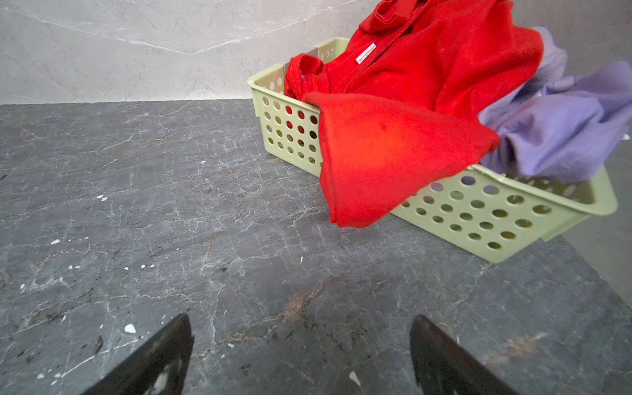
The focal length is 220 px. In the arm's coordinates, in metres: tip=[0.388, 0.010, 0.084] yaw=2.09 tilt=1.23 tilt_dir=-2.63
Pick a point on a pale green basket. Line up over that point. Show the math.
Pale green basket: at (479, 212)
Where the gripper would land: (298, 361)
Error right in the image ~ 0.140 m
Error up in the image ~ 0.081 m
Image right, in the arm's axes = (cos(yaw), sin(yaw)) = (cos(2.09), sin(2.09)) = (-0.496, 0.868)
Image up, in the arm's axes = (-sin(yaw), cos(yaw)) = (-0.868, -0.496)
Move = error right * image right + error up * image up = 0.140 * (-0.496, 0.868) + 0.081 * (-0.868, -0.496) = (-0.140, 0.081) m
New position = tip + move = (0.388, 0.010) + (-0.140, 0.081) = (0.248, 0.091) m
Length of the move = sqrt((-0.140)**2 + 0.081**2) = 0.162 m
Lined up before moving (within 0.02 m)? 0.162 >= 0.02, so no
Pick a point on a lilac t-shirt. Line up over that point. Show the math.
Lilac t-shirt: at (564, 129)
Where the gripper would land: (298, 361)
Error right in the image ~ 0.173 m
Error up in the image ~ 0.101 m
Image right, in the arm's axes = (cos(yaw), sin(yaw)) = (cos(2.09), sin(2.09)) = (-0.496, 0.868)
Image up, in the arm's axes = (-sin(yaw), cos(yaw)) = (-0.868, -0.496)
Move = error right * image right + error up * image up = 0.173 * (-0.496, 0.868) + 0.101 * (-0.868, -0.496) = (-0.173, 0.100) m
New position = tip + move = (0.388, 0.010) + (-0.173, 0.100) = (0.215, 0.110) m
Length of the move = sqrt((-0.173)**2 + 0.100**2) = 0.200 m
Lined up before moving (within 0.02 m)? 0.200 >= 0.02, so no
